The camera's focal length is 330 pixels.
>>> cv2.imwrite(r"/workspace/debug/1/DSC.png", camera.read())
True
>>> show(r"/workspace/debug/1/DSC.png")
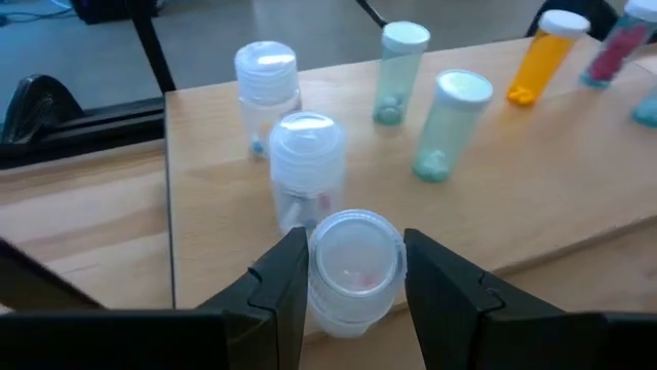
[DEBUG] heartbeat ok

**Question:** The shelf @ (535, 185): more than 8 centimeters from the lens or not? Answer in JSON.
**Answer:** {"answer": true}

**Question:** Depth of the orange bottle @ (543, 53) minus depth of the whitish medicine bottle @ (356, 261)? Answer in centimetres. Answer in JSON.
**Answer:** {"answer_cm": 11.4}

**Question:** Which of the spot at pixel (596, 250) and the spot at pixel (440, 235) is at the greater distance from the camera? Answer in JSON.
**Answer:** {"answer": "spot at pixel (596, 250)"}

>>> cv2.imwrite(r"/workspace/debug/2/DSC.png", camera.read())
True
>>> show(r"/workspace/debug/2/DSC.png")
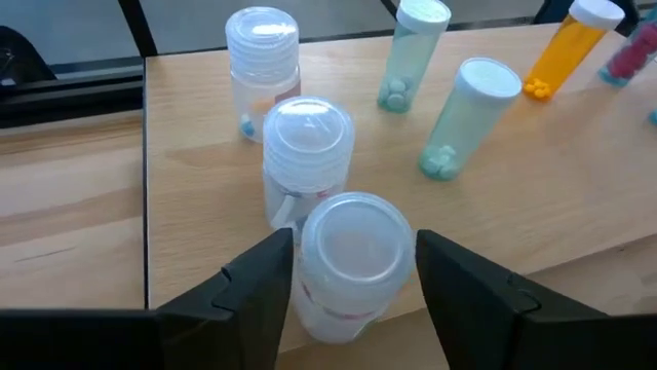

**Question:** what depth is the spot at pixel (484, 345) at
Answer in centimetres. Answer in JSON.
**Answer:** {"answer_cm": 7.0}

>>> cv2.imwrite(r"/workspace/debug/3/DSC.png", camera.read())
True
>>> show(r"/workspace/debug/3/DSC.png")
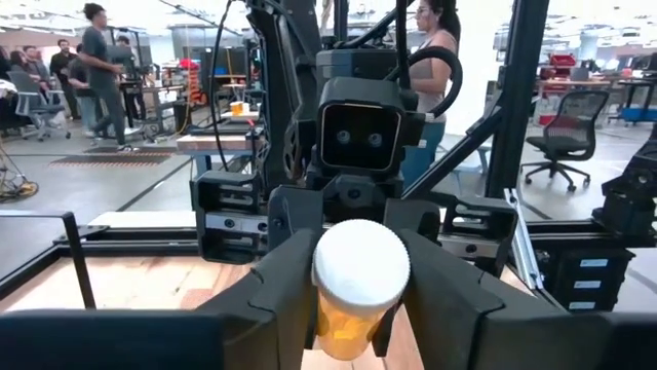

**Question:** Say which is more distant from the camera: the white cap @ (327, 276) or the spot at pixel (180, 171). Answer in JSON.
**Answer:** {"answer": "spot at pixel (180, 171)"}

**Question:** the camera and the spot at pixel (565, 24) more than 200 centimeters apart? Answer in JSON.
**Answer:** {"answer": true}

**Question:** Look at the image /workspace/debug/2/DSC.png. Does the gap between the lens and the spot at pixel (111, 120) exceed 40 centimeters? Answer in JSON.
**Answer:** {"answer": false}

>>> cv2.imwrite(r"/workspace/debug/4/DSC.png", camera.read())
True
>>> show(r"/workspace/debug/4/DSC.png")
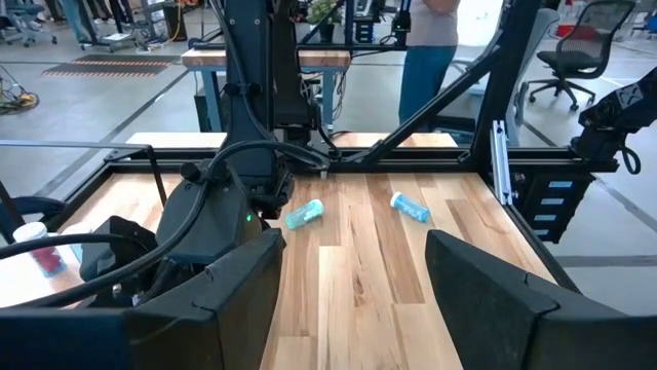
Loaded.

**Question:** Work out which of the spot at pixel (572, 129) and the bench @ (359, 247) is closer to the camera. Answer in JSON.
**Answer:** {"answer": "bench @ (359, 247)"}

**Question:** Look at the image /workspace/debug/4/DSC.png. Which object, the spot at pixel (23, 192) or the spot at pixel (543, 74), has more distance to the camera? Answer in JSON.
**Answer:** {"answer": "spot at pixel (543, 74)"}

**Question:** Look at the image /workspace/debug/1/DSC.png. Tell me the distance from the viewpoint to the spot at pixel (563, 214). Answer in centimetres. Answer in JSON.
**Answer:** {"answer_cm": 18.4}

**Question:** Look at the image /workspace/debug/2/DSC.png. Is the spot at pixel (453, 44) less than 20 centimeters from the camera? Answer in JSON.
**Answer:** {"answer": false}

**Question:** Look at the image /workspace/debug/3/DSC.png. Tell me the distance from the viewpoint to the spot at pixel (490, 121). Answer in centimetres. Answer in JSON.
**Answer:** {"answer_cm": 48.6}

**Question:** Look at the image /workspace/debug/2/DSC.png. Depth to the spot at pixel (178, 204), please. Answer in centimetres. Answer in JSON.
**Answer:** {"answer_cm": 15.9}

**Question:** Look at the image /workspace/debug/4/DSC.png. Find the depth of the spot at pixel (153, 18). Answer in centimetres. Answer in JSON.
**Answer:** {"answer_cm": 487.3}

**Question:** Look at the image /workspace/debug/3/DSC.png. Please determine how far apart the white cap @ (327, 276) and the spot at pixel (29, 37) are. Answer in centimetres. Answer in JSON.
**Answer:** {"answer_cm": 628.9}

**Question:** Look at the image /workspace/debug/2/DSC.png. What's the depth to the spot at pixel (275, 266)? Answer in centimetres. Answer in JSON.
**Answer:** {"answer_cm": 7.9}

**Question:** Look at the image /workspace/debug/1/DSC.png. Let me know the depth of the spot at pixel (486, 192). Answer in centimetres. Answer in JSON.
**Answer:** {"answer_cm": 19.0}

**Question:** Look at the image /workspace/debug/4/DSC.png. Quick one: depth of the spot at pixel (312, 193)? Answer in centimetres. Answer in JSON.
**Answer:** {"answer_cm": 59.9}

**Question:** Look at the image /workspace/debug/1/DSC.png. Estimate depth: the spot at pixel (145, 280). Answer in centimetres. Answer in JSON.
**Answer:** {"answer_cm": 19.3}

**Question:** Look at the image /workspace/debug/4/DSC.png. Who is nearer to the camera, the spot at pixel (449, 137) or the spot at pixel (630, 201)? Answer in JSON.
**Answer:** {"answer": "spot at pixel (449, 137)"}

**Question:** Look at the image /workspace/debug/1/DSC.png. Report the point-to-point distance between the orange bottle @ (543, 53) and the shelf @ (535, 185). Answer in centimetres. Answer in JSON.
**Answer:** {"answer_cm": 9.7}

